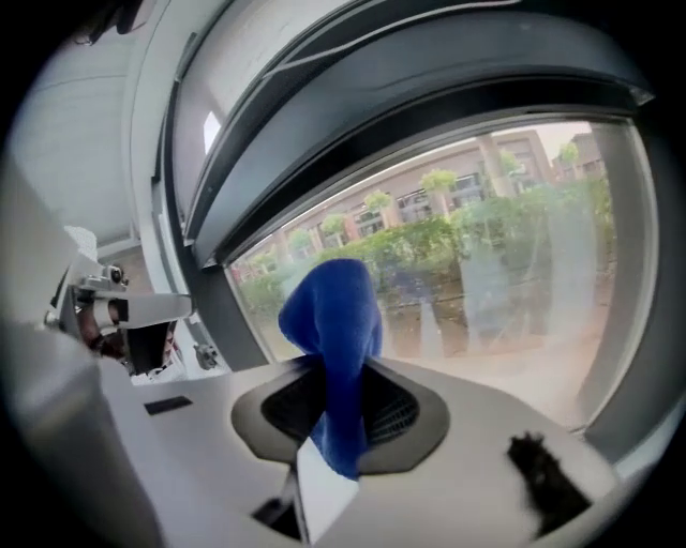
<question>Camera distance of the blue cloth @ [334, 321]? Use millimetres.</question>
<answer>~94 mm</answer>
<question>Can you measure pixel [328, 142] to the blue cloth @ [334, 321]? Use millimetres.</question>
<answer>~122 mm</answer>
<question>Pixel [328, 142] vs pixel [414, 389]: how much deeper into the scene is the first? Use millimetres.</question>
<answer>~37 mm</answer>
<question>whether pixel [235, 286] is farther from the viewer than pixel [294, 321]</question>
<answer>yes</answer>
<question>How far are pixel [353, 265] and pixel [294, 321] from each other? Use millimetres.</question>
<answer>~56 mm</answer>
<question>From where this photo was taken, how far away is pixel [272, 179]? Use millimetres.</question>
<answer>~125 mm</answer>
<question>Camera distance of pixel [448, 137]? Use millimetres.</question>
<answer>~105 mm</answer>
